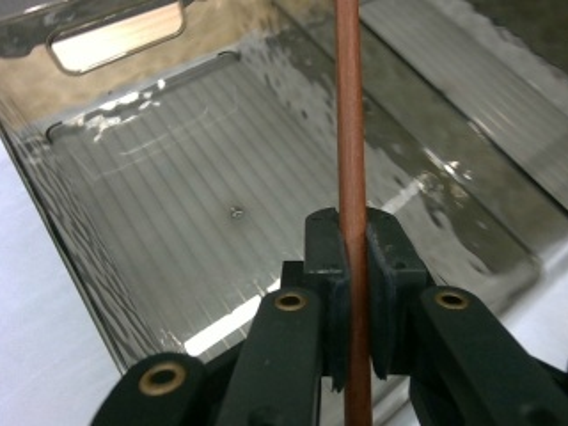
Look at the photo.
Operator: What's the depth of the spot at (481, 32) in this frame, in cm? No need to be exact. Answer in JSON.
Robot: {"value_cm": 32}
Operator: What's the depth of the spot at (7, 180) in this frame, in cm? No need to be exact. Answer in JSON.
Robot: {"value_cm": 25}
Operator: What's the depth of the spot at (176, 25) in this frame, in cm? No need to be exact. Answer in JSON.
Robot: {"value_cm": 27}
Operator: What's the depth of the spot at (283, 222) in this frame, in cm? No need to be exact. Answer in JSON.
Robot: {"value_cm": 24}
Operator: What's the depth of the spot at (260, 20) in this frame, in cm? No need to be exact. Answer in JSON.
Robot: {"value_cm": 25}
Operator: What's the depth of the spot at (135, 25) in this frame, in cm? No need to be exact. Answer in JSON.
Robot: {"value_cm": 26}
